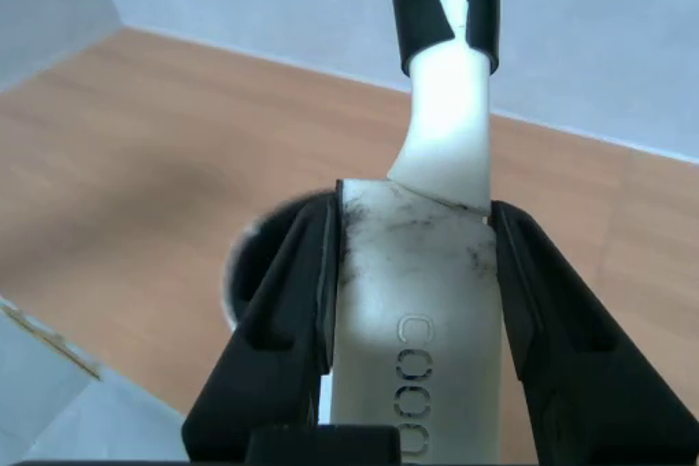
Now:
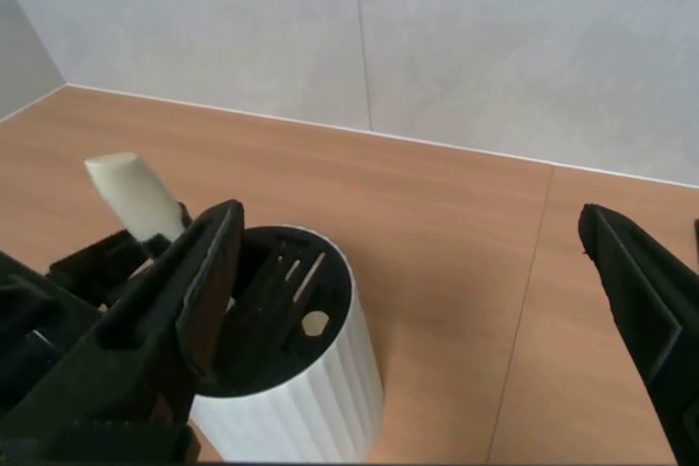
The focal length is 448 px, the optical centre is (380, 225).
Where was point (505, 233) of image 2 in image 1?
[577, 217]
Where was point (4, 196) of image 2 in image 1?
[66, 135]
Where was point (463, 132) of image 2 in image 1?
[537, 105]
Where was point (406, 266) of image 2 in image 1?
hidden
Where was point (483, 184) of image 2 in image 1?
[554, 162]
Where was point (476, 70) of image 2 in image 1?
[562, 38]
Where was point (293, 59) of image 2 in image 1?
[363, 13]
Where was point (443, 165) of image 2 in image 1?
[512, 138]
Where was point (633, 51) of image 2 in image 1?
out of view
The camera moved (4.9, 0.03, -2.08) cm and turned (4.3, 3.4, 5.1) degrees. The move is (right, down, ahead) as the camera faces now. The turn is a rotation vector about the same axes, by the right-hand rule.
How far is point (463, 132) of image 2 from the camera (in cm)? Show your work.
In image 1: (537, 105)
Lens distortion: small
Corrected for the turn = (537, 105) rotated by (-4.3, -3.4, -5.1) degrees = (496, 130)
Shift in x = 496 - 463 = 33 px
Pixels from centre = 496 - 380 = 116 px
Depth = (focal length * move right - pixels from centre * move ahead) / shift = (448 * 4.9 - 116 * (-2.08)) / 33 = (2195.2 - (-241.28)) / 33 = 2436.48 / 33 = 73.8 cm
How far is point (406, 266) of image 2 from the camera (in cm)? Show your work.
In image 1: hidden, so can't triangulate
Depth by eye: about 57.7 cm
